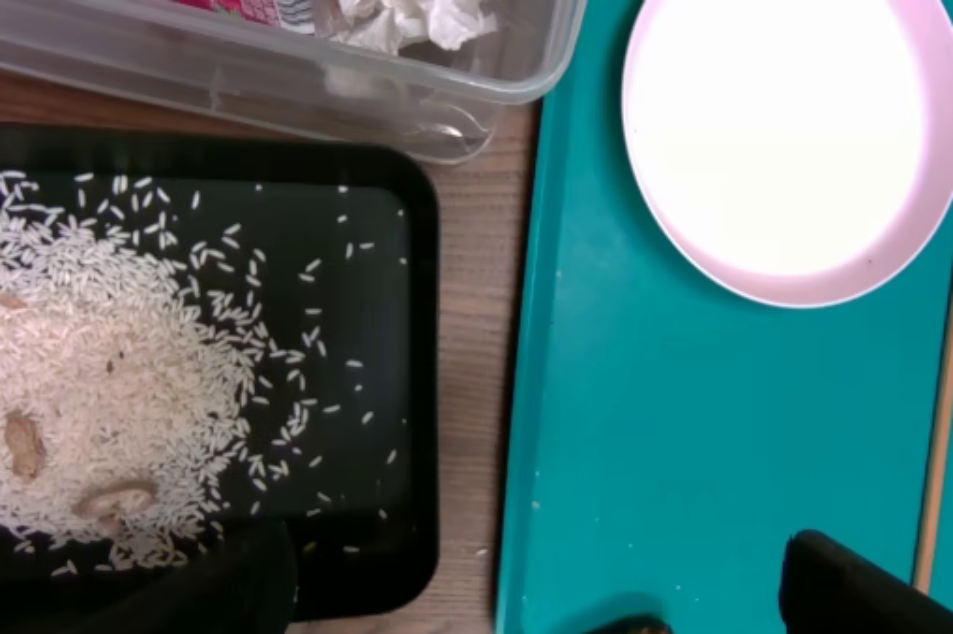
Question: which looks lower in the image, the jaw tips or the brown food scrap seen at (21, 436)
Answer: the jaw tips

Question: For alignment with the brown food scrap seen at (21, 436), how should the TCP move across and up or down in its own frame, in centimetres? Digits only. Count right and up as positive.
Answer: [-20.5, -6.8]

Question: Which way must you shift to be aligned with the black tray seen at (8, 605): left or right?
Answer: left

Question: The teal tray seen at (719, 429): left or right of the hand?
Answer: right

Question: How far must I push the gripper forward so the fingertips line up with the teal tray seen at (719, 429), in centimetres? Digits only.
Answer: 19.0

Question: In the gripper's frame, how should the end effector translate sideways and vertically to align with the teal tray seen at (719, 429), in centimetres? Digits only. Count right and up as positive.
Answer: [9.2, -10.8]

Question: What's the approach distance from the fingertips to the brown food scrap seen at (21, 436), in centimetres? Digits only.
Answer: 12.5

